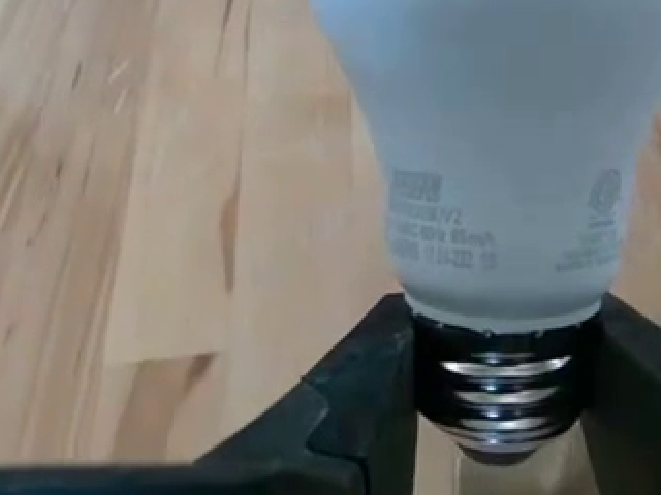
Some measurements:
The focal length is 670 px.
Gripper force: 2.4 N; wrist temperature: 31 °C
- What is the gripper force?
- 2.4 N
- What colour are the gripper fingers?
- The gripper fingers are black.
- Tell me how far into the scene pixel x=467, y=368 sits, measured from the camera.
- The camera is 9.3 cm from pixel x=467, y=368.
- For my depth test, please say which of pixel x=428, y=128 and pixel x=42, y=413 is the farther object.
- That would be pixel x=42, y=413.
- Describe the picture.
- A black gripper holds a white lightbulb by its metal screw base above a light wooden surface.
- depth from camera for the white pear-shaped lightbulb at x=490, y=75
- Roughly 7.4 cm.
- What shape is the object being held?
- It is pear-shaped, narrowing towards its base.
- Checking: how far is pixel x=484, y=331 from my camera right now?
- Roughly 9.2 cm from the viewpoint.
